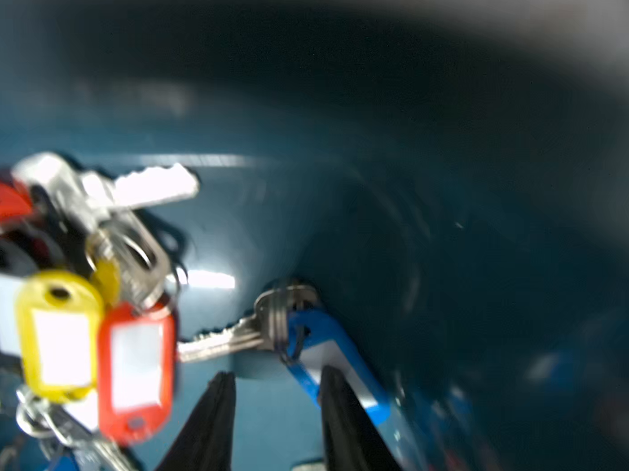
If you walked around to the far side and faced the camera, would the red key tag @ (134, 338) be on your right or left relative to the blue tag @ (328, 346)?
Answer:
right
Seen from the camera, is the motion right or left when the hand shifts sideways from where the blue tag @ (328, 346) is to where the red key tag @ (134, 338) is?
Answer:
left
